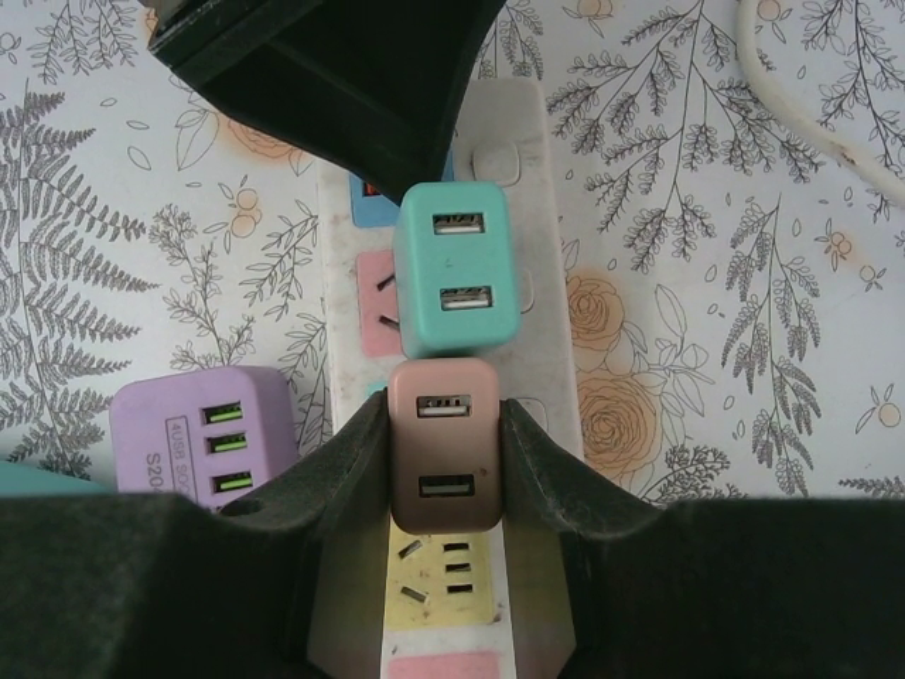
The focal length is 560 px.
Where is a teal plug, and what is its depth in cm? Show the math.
Location: (457, 269)
Endpoints: (446, 182), (463, 352)
Span in pixels = sqrt((463 - 446)**2 + (352 - 182)**2) = 171 px
True span ~ 4.1 cm
Distance from the camera = focal length * true span / span in pixels = 560 * 4.1 / 171 = 13.4 cm
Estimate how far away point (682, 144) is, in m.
0.211
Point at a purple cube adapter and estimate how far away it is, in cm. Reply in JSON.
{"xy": [204, 432], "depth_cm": 17.4}
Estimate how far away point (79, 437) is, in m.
0.206
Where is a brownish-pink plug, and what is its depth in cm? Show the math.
Location: (446, 442)
Endpoints: (442, 360), (449, 532)
Span in pixels = sqrt((449 - 442)**2 + (532 - 360)**2) = 172 px
True span ~ 3.9 cm
Distance from the camera = focal length * true span / span in pixels = 560 * 3.9 / 172 = 12.7 cm
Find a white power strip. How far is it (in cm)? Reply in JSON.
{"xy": [545, 304], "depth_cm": 17.8}
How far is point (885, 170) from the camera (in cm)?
20.9
